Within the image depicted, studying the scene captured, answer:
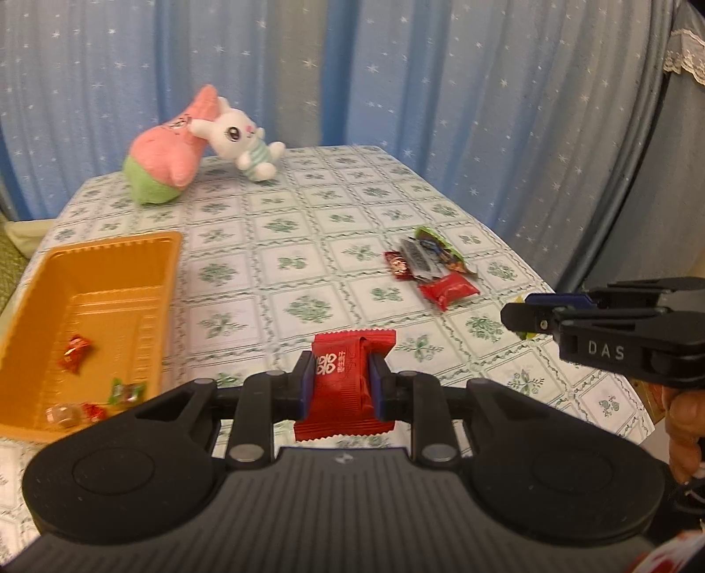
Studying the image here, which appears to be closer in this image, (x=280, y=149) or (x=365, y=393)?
(x=365, y=393)

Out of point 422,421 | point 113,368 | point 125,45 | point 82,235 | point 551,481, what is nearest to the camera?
point 551,481

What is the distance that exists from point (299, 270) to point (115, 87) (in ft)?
2.736

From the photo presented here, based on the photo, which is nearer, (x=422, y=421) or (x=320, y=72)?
(x=422, y=421)

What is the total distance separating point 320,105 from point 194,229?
477 millimetres

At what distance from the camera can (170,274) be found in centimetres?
31.1

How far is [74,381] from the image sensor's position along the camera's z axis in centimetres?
25.7

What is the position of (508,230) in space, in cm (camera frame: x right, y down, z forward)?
(66.9, -19.6, 121.2)

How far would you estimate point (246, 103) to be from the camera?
787 millimetres

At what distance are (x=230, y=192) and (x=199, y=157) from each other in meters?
0.091

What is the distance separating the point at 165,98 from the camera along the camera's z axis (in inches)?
30.17

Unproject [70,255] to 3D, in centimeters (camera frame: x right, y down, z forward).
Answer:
(-35.9, -3.0, 32.1)

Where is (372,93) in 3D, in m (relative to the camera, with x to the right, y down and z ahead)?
(0.078, -0.509, 0.802)

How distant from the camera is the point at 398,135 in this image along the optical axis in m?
0.900

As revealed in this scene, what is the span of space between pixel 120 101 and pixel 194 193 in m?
0.515

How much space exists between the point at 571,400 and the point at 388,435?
9.16 inches

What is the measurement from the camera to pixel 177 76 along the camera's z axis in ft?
2.368

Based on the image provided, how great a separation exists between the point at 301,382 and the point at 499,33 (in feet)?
3.338

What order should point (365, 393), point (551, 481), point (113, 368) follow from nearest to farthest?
point (551, 481), point (365, 393), point (113, 368)

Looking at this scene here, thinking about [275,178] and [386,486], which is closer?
[386,486]

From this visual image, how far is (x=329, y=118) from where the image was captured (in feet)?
2.758

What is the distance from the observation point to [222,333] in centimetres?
34.2

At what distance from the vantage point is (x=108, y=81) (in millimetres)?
631
